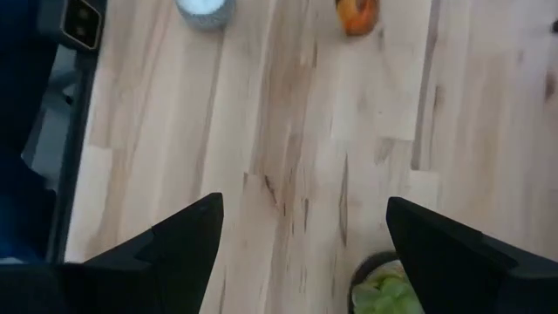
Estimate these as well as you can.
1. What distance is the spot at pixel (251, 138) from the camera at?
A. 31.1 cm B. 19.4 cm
A
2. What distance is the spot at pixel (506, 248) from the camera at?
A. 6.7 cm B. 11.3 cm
A
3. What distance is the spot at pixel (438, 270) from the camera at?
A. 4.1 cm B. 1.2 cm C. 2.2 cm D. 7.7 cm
D
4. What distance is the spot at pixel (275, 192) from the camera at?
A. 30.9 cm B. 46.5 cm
A
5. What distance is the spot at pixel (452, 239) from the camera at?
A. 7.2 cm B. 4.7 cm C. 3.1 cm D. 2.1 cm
A
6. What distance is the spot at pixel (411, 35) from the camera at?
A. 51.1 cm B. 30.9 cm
B
